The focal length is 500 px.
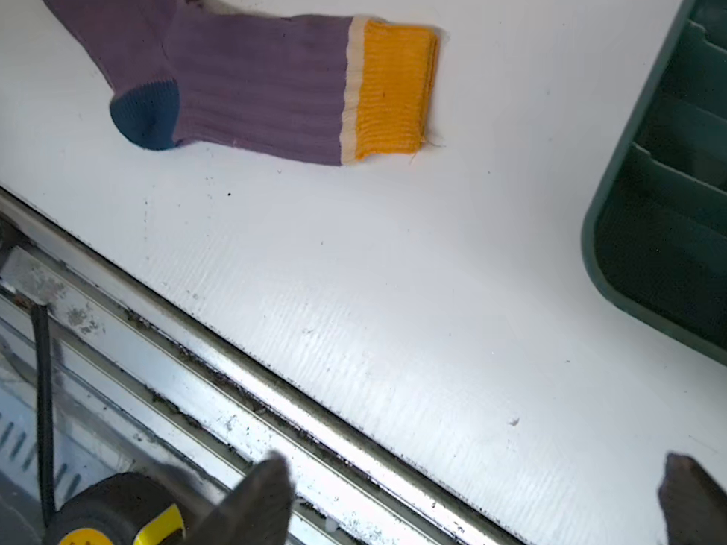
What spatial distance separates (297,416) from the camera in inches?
12.88

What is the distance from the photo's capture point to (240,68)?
337 mm

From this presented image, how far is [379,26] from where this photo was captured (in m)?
0.302

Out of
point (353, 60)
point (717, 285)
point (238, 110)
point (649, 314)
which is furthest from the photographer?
point (238, 110)

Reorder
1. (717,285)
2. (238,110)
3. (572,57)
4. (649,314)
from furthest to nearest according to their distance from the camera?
(238,110) > (572,57) > (717,285) > (649,314)

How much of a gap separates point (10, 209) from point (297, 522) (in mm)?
275

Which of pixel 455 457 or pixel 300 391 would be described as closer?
pixel 455 457

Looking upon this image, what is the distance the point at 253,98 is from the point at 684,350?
298 millimetres

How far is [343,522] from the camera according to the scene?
1.037 feet

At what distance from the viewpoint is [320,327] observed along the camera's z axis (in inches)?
12.84

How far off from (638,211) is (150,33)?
335 mm

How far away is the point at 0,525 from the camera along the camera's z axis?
384mm

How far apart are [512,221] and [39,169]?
0.325 m

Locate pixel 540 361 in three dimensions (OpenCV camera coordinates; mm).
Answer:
(104, 48, 282)

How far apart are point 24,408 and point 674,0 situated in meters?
0.470

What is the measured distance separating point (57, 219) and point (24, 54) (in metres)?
0.119

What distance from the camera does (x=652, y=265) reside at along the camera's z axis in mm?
260

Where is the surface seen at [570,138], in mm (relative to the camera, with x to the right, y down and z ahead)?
(125, -75, 277)

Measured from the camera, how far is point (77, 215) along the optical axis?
0.384 m

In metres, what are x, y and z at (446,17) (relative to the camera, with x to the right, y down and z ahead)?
(0.054, -0.154, 0.303)

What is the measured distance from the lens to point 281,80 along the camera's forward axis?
12.93 inches

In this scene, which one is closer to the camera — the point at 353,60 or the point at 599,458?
the point at 599,458

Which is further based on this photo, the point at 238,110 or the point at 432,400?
the point at 238,110
